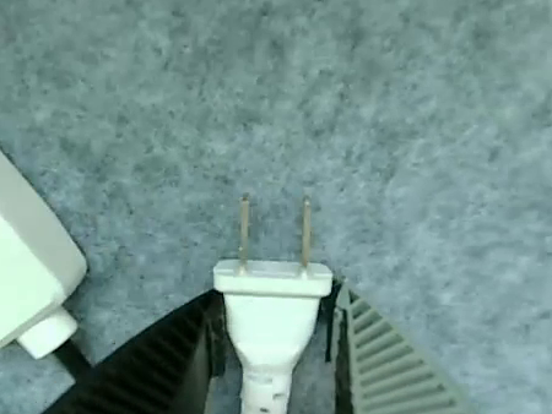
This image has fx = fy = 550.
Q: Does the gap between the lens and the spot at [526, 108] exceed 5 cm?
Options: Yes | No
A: Yes
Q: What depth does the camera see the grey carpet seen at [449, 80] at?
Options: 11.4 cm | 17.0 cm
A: 11.4 cm
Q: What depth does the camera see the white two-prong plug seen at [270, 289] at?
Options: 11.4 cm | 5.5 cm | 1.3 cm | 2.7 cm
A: 11.4 cm
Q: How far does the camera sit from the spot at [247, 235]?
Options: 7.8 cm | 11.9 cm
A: 11.9 cm
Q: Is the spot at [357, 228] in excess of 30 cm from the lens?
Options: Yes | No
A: No
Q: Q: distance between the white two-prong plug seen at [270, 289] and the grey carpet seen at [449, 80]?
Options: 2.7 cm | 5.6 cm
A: 5.6 cm
